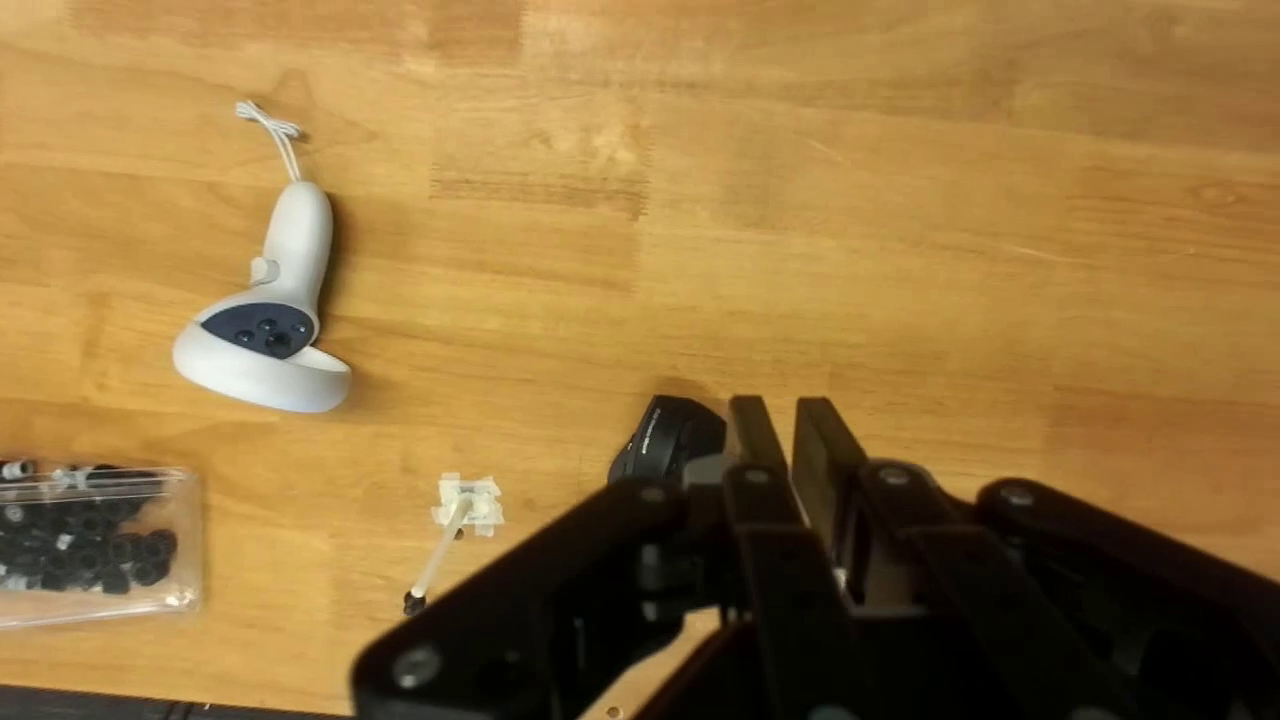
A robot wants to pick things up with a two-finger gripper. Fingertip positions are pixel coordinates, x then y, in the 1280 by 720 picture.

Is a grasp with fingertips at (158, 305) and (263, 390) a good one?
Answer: No

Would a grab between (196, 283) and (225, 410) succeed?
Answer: Yes

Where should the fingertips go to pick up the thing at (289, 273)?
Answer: [[205, 398], [231, 281]]

